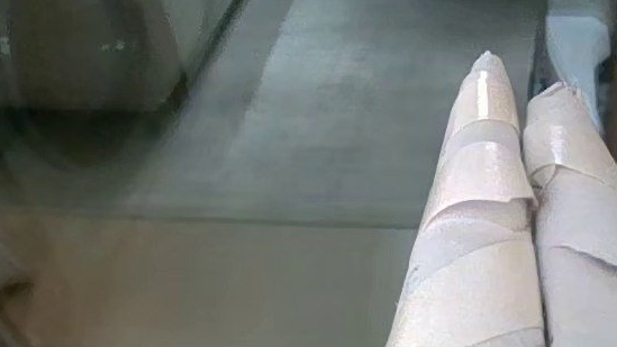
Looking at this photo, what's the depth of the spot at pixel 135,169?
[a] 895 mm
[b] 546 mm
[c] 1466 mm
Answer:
[a] 895 mm
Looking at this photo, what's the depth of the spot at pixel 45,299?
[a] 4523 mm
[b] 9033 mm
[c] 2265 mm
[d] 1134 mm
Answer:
[d] 1134 mm
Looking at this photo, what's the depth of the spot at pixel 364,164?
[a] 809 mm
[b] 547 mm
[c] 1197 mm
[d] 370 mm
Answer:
[a] 809 mm
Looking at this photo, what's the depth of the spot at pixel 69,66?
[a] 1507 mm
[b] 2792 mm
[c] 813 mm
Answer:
[c] 813 mm
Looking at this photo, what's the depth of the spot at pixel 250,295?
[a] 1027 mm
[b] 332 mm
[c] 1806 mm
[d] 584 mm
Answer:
[a] 1027 mm
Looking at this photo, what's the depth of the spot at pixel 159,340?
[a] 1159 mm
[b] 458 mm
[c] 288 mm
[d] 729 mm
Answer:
[a] 1159 mm
